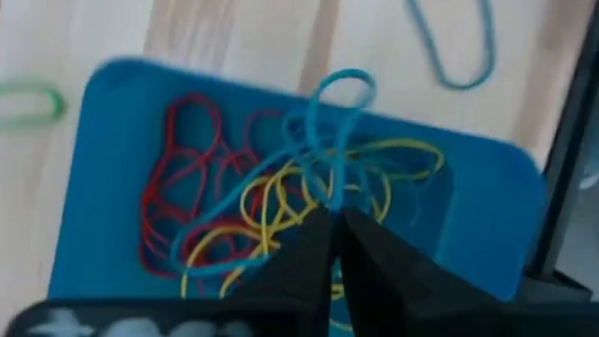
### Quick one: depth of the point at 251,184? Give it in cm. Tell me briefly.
Close to 22.0 cm.

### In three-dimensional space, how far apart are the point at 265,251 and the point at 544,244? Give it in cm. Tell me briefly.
15.6 cm or so.

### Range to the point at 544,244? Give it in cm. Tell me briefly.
The camera is 22.0 cm from the point at 544,244.

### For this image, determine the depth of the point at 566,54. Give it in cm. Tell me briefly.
20.9 cm.

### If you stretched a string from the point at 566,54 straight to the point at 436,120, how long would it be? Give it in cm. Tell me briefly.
My estimate is 7.7 cm.

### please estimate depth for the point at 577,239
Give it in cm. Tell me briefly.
It's 22.0 cm away.

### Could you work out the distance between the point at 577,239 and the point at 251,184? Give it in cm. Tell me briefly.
About 18.4 cm apart.

